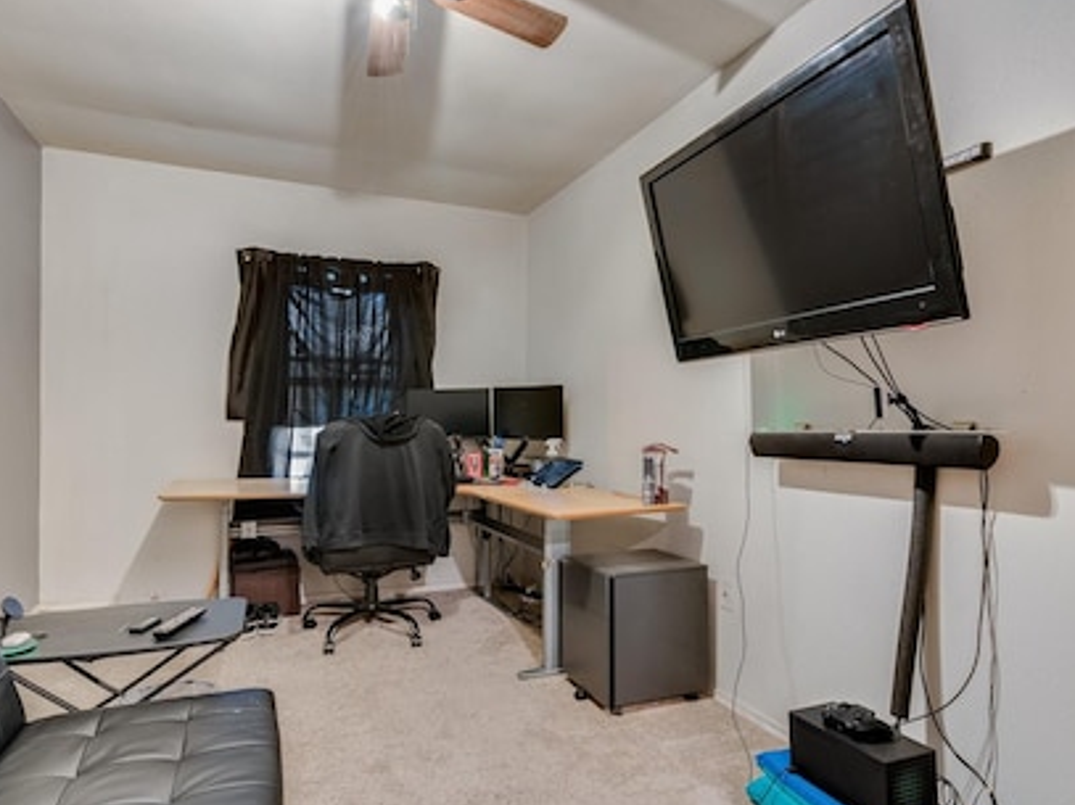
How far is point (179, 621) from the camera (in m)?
2.059
